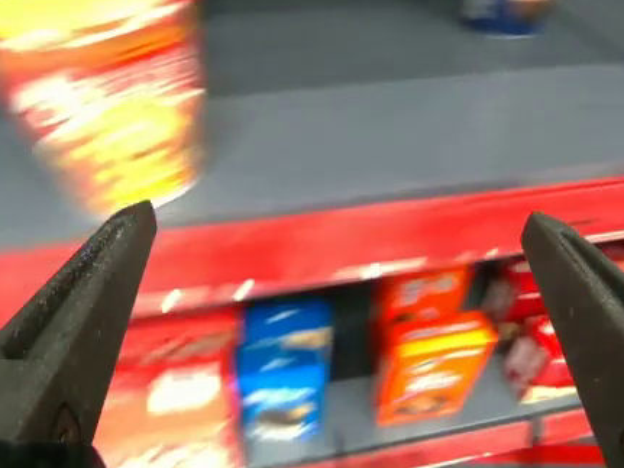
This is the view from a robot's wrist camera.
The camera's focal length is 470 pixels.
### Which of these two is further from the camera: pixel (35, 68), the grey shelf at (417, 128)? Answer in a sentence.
Of pixel (35, 68) and the grey shelf at (417, 128), the more distant from the viewpoint is the grey shelf at (417, 128).

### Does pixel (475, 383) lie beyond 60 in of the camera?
no

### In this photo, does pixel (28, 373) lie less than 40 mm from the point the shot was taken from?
no

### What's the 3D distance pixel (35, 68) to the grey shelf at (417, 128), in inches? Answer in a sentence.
Pixel (35, 68) and the grey shelf at (417, 128) sit about 8.9 in from each other.

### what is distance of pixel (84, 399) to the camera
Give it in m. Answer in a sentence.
Relative to the camera, pixel (84, 399) sits at a depth of 0.086 m.

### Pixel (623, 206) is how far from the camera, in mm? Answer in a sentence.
The distance from the camera to pixel (623, 206) is 301 mm.

